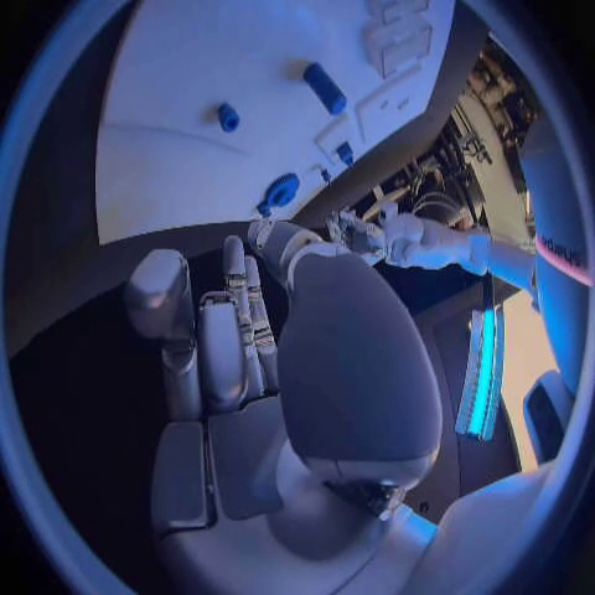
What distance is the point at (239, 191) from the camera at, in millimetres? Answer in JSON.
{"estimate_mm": 198}
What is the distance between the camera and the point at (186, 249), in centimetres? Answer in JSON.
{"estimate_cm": 23.1}
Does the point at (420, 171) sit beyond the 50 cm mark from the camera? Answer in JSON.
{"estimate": true}
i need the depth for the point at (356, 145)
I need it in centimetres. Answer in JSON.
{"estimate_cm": 23.7}
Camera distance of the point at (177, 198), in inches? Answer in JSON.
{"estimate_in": 5.3}
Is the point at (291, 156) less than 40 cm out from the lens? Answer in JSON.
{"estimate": true}
